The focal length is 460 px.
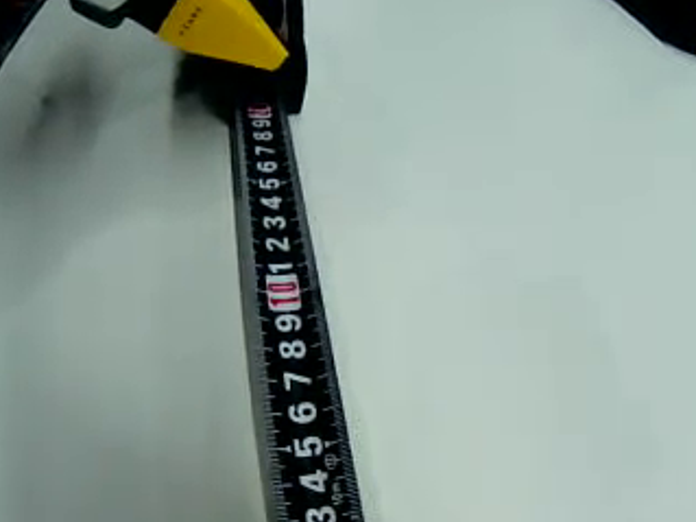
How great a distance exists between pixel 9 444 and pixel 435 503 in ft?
0.494

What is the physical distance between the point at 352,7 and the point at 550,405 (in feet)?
0.906

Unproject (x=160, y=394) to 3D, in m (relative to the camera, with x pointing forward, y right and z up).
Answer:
(0.139, -0.062, -0.042)

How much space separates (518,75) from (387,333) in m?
0.192

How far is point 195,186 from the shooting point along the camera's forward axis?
0.189 meters

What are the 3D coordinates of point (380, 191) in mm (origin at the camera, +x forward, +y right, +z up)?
(189, 13, 29)

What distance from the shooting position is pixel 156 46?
0.860 ft

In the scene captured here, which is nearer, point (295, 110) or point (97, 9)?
point (97, 9)

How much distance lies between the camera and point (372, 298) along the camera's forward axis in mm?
161

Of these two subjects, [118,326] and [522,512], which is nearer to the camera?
[522,512]

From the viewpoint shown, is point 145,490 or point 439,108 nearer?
point 145,490

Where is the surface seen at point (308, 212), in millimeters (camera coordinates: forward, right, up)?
(181, -15, 19)

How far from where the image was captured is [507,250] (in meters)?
0.177

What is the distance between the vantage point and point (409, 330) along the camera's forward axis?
155 mm

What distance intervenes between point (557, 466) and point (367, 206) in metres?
0.119

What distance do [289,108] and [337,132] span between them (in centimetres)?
2.5

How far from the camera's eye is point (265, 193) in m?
0.164

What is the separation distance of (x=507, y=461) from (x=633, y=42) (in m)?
0.384

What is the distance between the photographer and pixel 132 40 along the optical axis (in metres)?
0.272

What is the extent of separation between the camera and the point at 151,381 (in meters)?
0.141

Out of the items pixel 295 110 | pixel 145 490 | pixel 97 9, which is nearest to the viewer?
pixel 145 490

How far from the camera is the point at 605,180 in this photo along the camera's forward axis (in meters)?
0.207

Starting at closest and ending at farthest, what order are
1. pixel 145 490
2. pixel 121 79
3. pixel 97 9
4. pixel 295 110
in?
1. pixel 145 490
2. pixel 97 9
3. pixel 295 110
4. pixel 121 79
